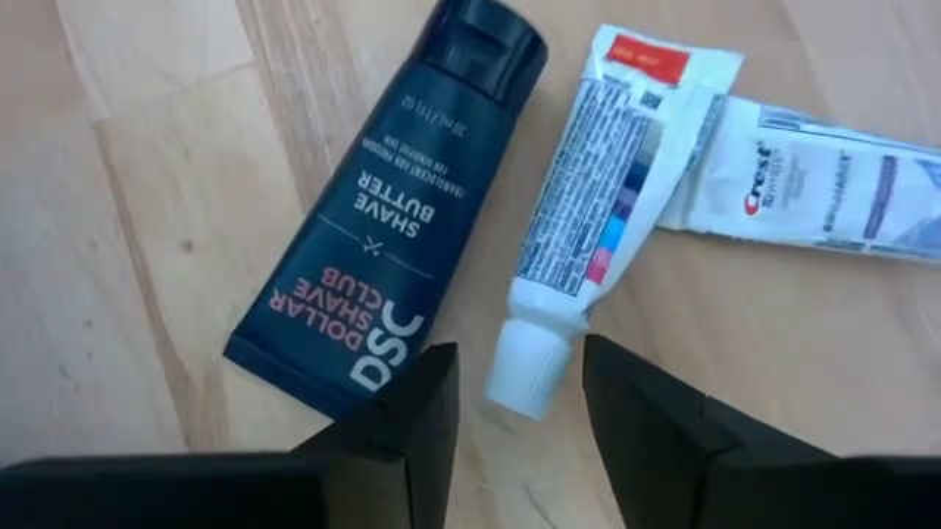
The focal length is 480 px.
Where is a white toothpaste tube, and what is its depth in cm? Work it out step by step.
Location: (655, 87)
Edges: (514, 409), (671, 43)
Size in the image = sqrt((671 - 514)^2 + (409 - 43)^2) = 398 px
Actual size: about 9.2 cm
Distance = focal length * actual size / size in the image = 480 * 9.2 / 398 = 11.1 cm
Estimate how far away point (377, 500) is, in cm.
4.8
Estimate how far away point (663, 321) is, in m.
0.12
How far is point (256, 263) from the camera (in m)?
0.12
